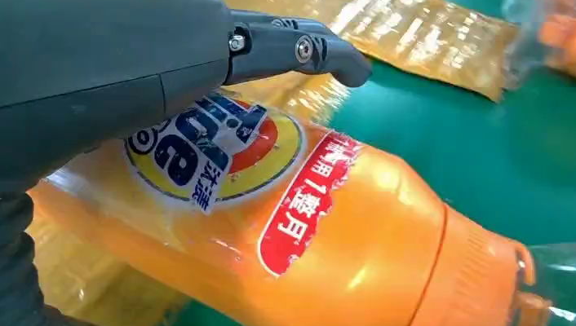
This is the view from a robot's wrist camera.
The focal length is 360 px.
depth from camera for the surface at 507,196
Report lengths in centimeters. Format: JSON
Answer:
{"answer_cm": 21}
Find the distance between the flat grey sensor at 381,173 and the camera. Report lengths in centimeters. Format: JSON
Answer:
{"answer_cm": null}
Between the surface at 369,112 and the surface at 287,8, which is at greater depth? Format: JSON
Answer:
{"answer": "surface at 287,8"}
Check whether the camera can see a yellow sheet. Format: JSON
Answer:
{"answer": true}
